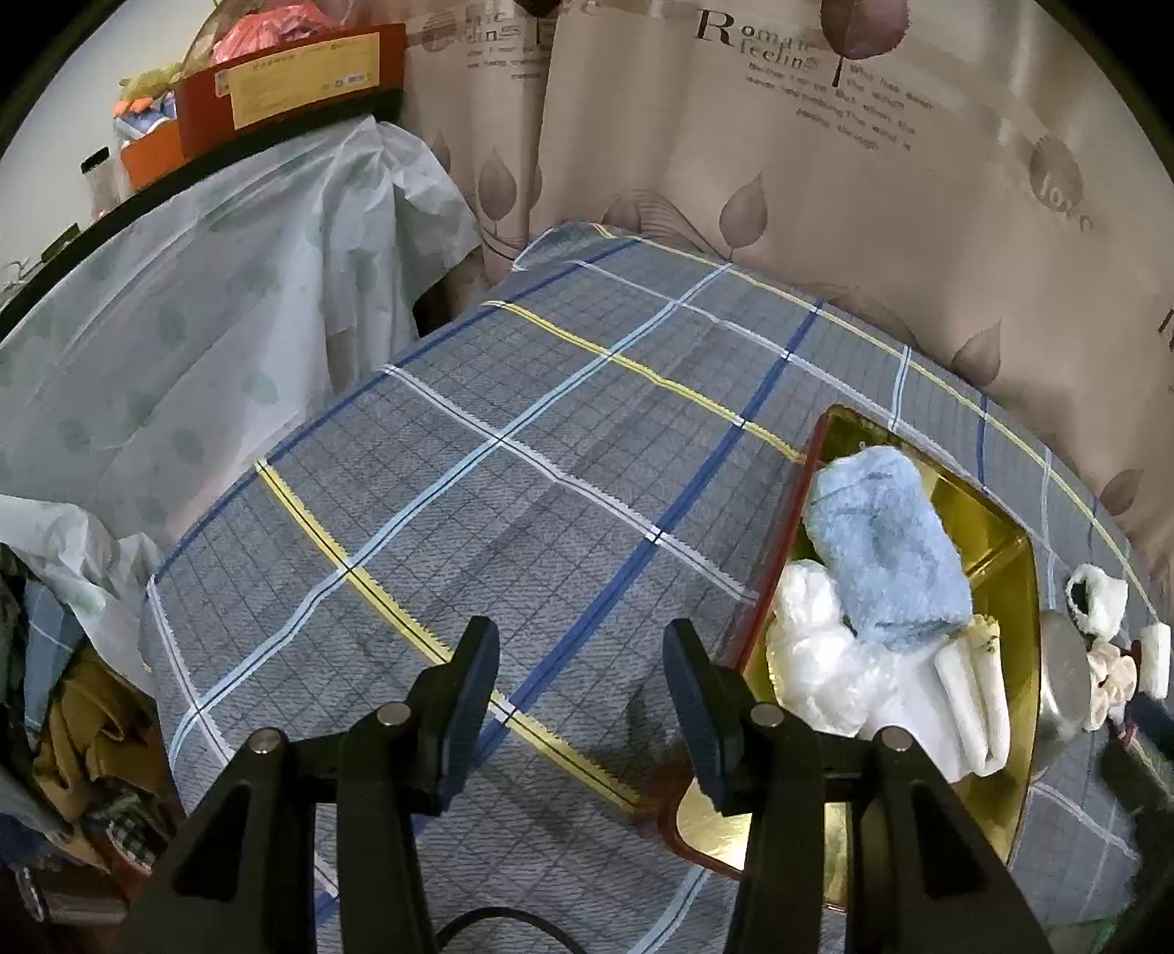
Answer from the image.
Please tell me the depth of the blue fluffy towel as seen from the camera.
148 mm
